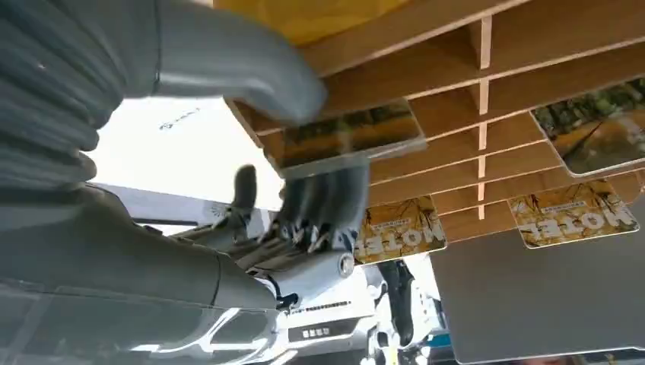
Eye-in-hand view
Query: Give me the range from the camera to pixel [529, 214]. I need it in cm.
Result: 19.8 cm
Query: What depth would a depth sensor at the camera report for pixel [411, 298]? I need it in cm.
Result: 195.1 cm
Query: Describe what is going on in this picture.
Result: A grey robotic hand reaches in from the left, with its thumb and fingers near a picture card at a wooden rack divided into slots. More picture cards sit in the rack, some with large pale lettering on a yellowish background. Behind it are a bright white area, a grey panel and some white and black machinery.
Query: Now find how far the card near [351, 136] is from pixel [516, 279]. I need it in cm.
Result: 24.6 cm
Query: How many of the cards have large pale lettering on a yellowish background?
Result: Two.
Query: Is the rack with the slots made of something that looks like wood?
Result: Yes, it looks like wood.
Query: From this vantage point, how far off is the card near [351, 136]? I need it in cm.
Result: 13.6 cm
